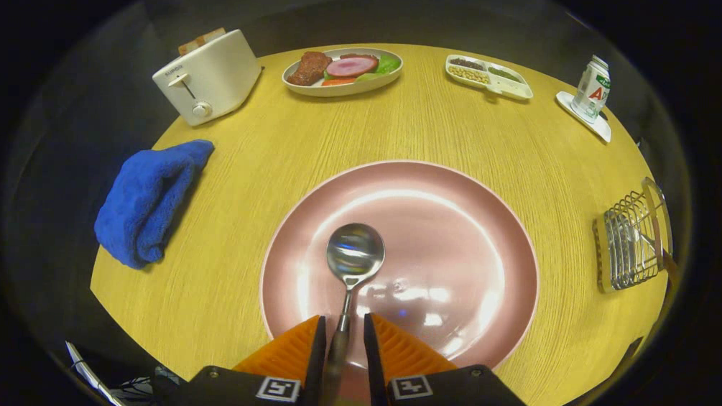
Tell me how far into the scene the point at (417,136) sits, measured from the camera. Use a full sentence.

The picture puts the point at (417,136) at a depth of 25cm.

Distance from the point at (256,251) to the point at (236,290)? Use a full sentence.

The segment joining the point at (236,290) and the point at (256,251) has a length of 4cm.

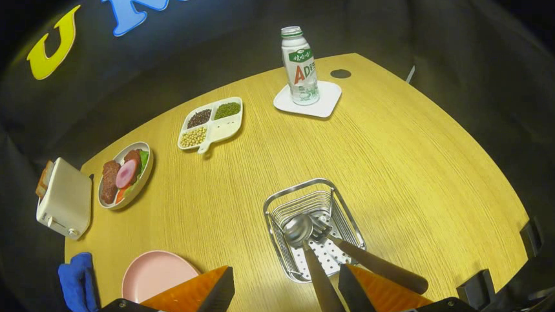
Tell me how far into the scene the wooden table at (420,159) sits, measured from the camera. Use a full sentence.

The picture puts the wooden table at (420,159) at a depth of 29cm.

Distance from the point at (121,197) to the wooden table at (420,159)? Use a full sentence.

The segment joining the wooden table at (420,159) and the point at (121,197) has a length of 60cm.

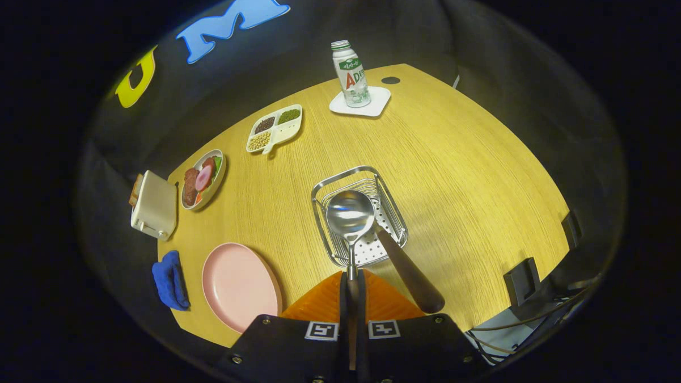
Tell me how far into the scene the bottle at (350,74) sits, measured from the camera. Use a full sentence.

The picture puts the bottle at (350,74) at a depth of 31cm.

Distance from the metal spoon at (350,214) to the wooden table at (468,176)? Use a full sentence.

The segment joining the wooden table at (468,176) and the metal spoon at (350,214) has a length of 22cm.

